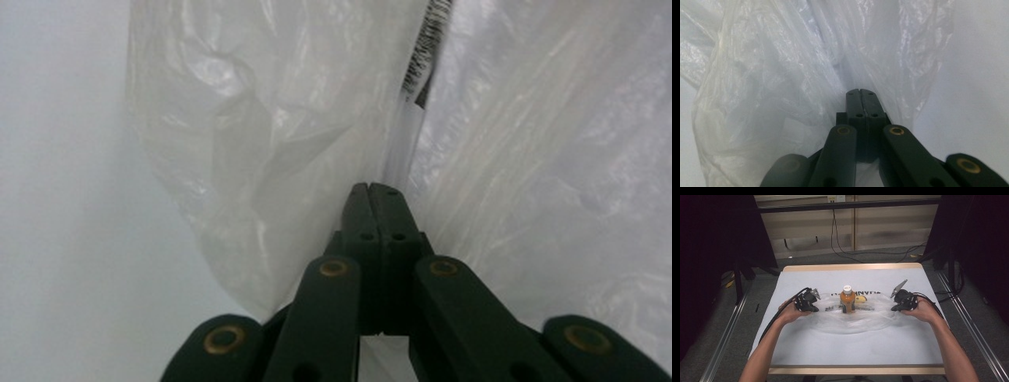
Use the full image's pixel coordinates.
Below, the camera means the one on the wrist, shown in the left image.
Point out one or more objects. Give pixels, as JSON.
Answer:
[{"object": "bag", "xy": [425, 48]}]

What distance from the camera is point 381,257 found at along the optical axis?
0.258 feet

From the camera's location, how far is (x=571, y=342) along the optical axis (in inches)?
2.17

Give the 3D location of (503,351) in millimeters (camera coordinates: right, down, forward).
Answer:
(25, 24, 51)

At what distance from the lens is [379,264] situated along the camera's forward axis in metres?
0.08

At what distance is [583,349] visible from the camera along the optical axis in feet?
0.18

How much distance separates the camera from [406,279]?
0.257 feet

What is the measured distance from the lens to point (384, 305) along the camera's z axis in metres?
0.08

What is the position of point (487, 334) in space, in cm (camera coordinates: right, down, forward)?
(2.4, 2.3, 5.4)

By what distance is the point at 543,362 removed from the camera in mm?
49

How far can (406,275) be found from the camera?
7.8 cm
